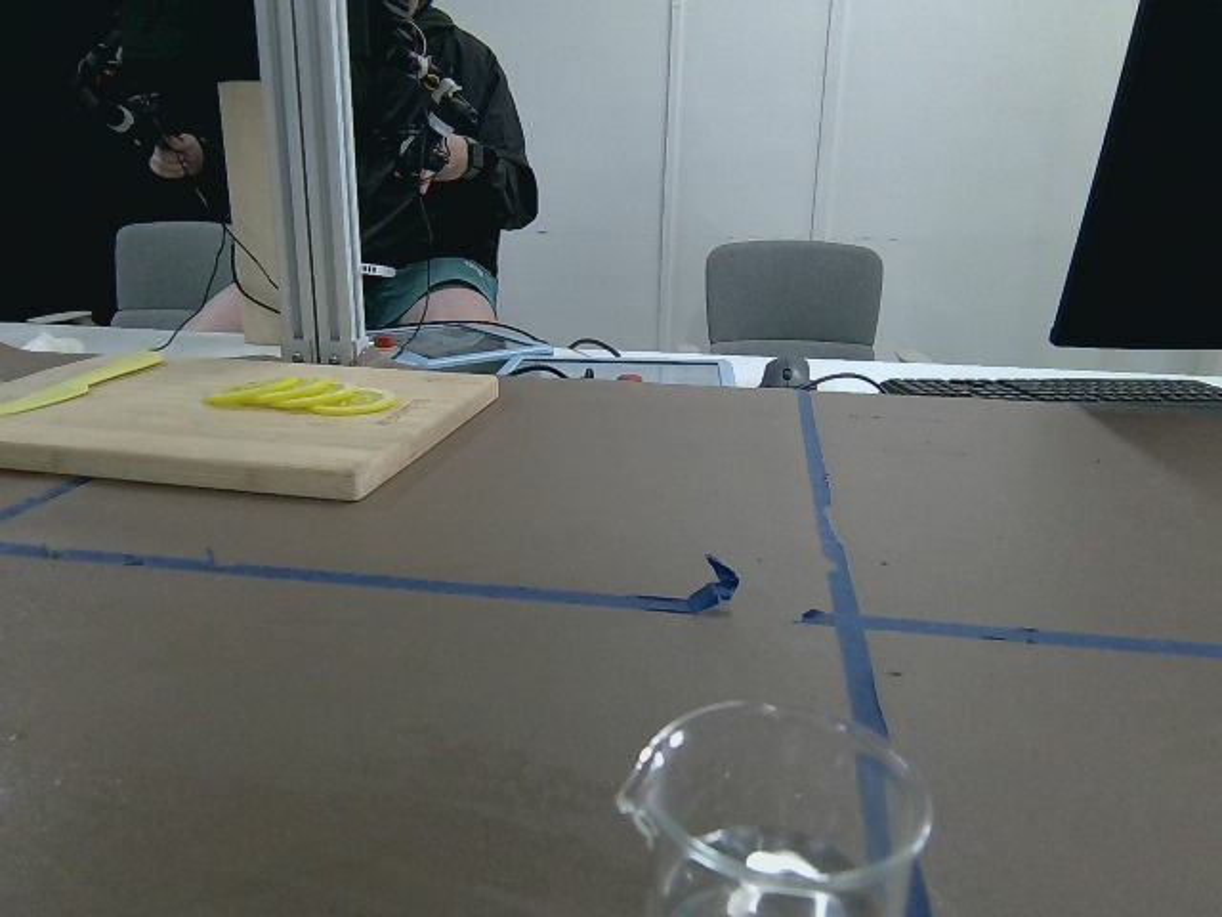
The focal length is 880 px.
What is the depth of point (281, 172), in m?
0.698
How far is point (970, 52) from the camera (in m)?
2.349
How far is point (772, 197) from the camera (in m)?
2.517
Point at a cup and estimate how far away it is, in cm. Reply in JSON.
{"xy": [770, 810], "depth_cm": 23.9}
